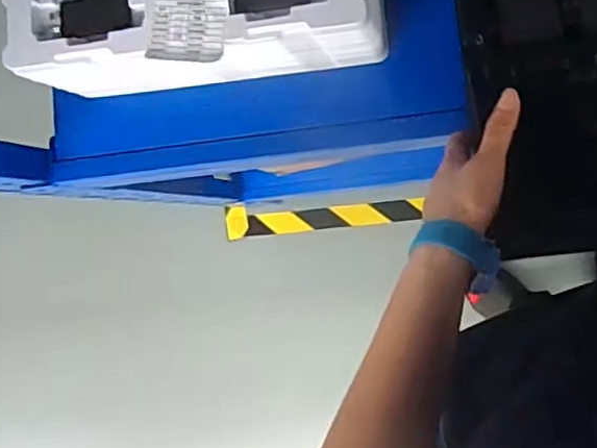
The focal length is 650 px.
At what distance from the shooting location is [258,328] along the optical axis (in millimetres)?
2416

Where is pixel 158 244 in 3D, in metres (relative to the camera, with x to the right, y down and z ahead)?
(-0.496, 0.067, 2.443)

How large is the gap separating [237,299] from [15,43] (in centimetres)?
199.7

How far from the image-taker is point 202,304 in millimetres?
2453

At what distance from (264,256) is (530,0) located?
204.7 centimetres

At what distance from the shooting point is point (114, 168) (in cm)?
68.0

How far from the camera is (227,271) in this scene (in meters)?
2.477

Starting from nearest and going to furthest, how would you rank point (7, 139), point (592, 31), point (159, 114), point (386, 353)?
point (386, 353) < point (592, 31) < point (7, 139) < point (159, 114)

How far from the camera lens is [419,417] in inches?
15.46

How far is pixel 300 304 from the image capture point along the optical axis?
2438 millimetres

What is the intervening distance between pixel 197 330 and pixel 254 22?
2057 millimetres

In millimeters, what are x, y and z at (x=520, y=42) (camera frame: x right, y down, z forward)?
(164, -133, 455)

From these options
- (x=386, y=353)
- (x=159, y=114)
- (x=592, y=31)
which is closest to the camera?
(x=386, y=353)

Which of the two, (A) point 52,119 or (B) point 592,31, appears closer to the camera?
(B) point 592,31

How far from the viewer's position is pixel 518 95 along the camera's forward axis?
0.441 m

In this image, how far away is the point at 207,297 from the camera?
2455 millimetres

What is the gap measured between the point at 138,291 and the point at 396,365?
2116 millimetres

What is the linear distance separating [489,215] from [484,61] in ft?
0.394

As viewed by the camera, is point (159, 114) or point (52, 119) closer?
point (52, 119)

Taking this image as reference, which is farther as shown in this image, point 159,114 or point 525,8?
point 159,114

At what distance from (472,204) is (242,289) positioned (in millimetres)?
2101

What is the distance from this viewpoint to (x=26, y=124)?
1.935ft

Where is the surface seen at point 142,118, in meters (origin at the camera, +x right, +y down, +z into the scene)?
(-0.158, -0.109, 0.676)
